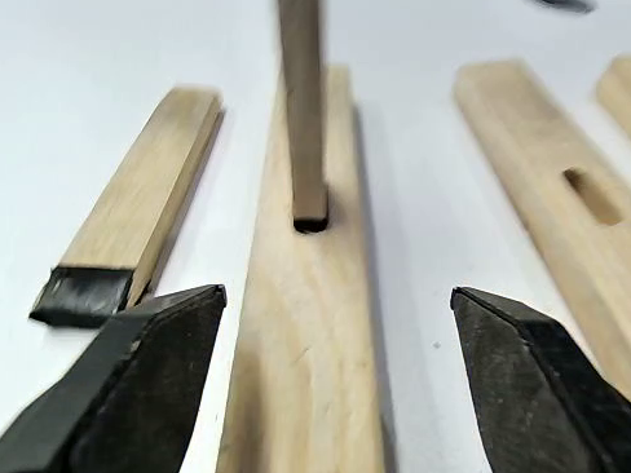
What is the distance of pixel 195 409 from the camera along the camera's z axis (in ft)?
0.267

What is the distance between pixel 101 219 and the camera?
15.1 centimetres

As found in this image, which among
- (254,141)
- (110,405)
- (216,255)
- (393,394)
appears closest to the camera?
(110,405)

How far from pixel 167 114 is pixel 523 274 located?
0.169m

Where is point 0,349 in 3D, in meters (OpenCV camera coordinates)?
(-0.098, 0.036, 0.129)

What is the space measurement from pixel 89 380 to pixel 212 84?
0.679 ft

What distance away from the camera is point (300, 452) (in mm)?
94

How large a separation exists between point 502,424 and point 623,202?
11.8 centimetres

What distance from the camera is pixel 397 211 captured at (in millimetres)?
168

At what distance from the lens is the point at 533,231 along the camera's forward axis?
152mm

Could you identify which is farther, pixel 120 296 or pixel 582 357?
pixel 120 296

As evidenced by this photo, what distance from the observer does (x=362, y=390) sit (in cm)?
10.4

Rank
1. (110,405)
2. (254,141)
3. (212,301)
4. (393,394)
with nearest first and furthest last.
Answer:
(110,405) < (212,301) < (393,394) < (254,141)

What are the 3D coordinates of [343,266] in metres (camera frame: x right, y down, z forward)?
(0.009, 0.010, 0.132)

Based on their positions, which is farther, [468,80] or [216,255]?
[468,80]

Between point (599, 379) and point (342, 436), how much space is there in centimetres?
6.3

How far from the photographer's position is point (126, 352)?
2.51 inches

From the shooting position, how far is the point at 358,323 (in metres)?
0.117

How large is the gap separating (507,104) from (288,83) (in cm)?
13.2

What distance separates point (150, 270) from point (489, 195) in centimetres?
14.5

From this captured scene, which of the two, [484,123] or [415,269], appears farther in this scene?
[484,123]

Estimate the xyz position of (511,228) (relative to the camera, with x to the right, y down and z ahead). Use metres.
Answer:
(0.083, -0.004, 0.161)

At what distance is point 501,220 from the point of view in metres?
0.164
